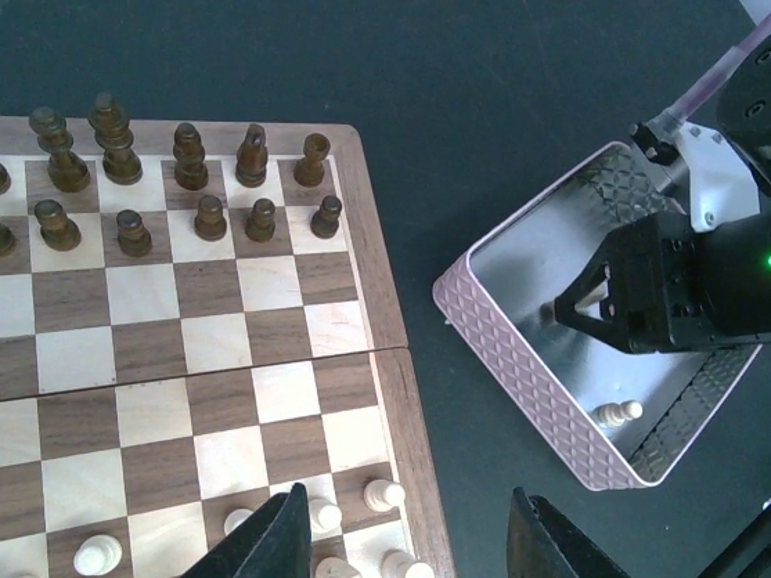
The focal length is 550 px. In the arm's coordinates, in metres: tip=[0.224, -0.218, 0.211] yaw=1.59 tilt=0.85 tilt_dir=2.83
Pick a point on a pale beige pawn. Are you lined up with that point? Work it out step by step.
Pale beige pawn: pixel (400, 570)
Where the gripper would land, going straight down: (281, 526)
Gap right in the image ≈ 0.053 m
Gap up in the image ≈ -0.019 m
Image right, in the arm's axes = (cos(yaw), sin(yaw)) = (cos(1.59), sin(1.59)) = (-0.019, 1.000)
Image up, in the arm's axes = (-sin(yaw), cos(yaw)) = (-1.000, -0.019)
Move = gap right * image right + gap up * image up = 0.053 * (-0.019, 1.000) + (-0.019) * (-1.000, -0.019) = (0.018, 0.053) m
New position = tip + move = (0.224, -0.218) + (0.018, 0.053) = (0.242, -0.165) m
Distance to move = sqrt(0.018^2 + 0.053^2) = 0.056 m
Lined up (within 0.02 m)? 0.056 >= 0.02, so no
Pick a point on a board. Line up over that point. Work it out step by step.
Board: pixel (182, 380)
Where the gripper would land, going straight down: (281, 526)
Gap right in the image ≈ -0.052 m
Gap up in the image ≈ 0.064 m
Image right, in the arm's axes = (cos(yaw), sin(yaw)) = (cos(1.59), sin(1.59)) = (-0.019, 1.000)
Image up, in the arm's axes = (-sin(yaw), cos(yaw)) = (-1.000, -0.019)
Move = gap right * image right + gap up * image up = -0.052 * (-0.019, 1.000) + 0.064 * (-1.000, -0.019) = (-0.063, -0.053) m
New position = tip + move = (0.224, -0.218) + (-0.063, -0.053) = (0.161, -0.271) m
Distance to move = sqrt((-0.063)^2 + (-0.053)^2) = 0.082 m
Lined up to begin with (within 0.02 m)? 0.082 >= 0.02, so no
